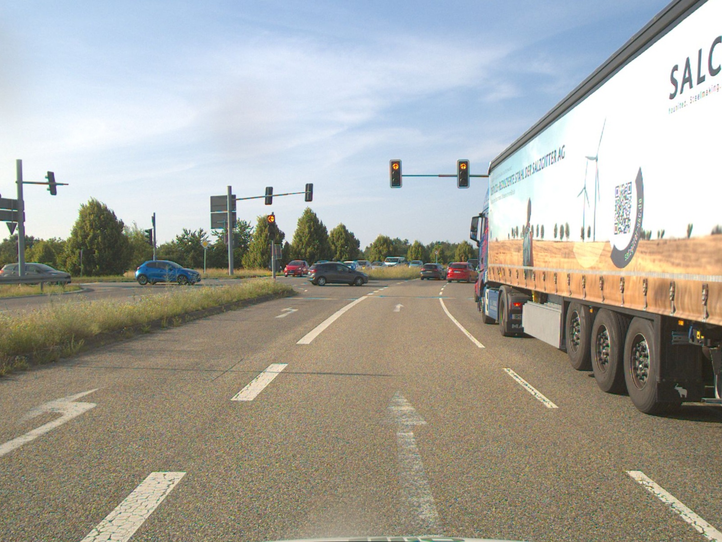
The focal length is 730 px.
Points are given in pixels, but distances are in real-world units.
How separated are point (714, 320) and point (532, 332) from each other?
7.29 m

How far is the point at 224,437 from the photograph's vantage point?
652 cm

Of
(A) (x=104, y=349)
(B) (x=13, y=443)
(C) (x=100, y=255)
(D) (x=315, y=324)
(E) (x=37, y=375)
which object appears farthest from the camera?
(C) (x=100, y=255)

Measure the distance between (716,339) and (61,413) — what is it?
6.37 metres

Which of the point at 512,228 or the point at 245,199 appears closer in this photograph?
the point at 512,228

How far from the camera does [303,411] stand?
7627 mm

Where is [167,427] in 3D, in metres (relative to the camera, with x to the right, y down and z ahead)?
(-1.78, 1.37, 6.73)

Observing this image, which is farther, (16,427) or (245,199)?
(245,199)

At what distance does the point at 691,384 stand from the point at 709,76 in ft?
9.15

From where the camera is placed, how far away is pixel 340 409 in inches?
305

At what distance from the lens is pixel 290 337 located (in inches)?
602

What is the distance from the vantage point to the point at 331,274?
46.8 m

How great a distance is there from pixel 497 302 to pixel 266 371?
847cm

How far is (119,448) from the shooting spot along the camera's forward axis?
19.7ft

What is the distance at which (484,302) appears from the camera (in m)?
19.7

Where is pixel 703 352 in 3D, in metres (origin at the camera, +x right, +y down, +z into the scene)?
(3.35, 0.75, 7.10)

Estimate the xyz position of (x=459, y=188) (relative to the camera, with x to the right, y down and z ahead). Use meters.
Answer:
(5.34, -4.28, 39.39)

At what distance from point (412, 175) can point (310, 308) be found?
17.0m

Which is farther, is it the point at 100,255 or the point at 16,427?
the point at 100,255

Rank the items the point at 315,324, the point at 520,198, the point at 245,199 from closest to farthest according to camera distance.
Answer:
the point at 520,198
the point at 315,324
the point at 245,199

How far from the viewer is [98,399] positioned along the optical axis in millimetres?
8192

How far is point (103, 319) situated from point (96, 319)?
8.2 inches

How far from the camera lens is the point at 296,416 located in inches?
292
